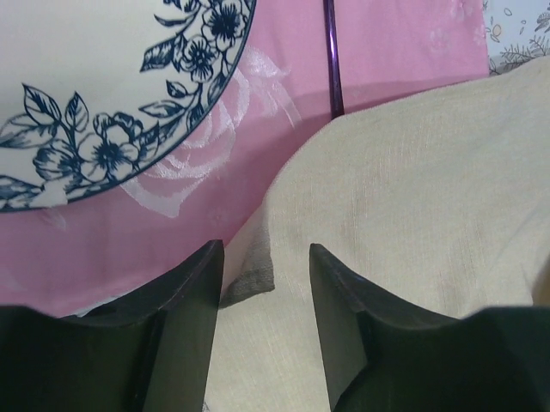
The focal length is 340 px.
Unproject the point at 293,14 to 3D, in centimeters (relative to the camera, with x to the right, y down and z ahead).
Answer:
(1.3, -10.2, 17.4)

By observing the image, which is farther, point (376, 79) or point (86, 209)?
point (376, 79)

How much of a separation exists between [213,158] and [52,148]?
7.3cm

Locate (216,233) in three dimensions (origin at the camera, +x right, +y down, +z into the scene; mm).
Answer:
(-29, 14, 188)

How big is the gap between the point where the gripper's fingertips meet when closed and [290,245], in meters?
0.065

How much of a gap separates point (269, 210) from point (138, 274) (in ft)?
0.259

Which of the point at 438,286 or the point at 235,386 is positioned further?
the point at 438,286

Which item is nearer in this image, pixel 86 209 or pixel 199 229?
pixel 86 209

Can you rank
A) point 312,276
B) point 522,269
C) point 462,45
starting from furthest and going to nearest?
point 522,269 > point 462,45 > point 312,276

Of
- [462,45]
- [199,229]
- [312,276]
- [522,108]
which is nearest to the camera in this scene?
[312,276]

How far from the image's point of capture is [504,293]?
31.3 centimetres

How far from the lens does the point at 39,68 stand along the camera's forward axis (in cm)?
14.1

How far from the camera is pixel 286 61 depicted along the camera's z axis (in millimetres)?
179

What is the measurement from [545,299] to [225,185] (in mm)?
358

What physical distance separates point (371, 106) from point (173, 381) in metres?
0.186

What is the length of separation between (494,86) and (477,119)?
3.4cm

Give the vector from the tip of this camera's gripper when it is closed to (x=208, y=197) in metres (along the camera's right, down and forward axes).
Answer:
(-0.031, -0.024, 0.032)

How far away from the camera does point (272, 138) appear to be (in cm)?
18.7

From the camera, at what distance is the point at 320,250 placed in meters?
0.129

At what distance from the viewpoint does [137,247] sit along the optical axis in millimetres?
174

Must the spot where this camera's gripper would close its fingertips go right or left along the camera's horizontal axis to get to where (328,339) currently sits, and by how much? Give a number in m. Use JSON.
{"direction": "right", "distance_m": 0.019}

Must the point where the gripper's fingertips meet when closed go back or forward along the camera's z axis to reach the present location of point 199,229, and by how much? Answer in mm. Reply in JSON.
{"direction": "forward", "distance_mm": 34}

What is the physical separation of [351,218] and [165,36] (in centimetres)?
15.4

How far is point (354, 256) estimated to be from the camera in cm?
23.8

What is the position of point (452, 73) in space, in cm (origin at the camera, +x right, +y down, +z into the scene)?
(11.6, -8.5, 20.9)

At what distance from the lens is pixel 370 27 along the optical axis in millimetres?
190

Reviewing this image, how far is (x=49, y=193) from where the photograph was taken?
0.142 m
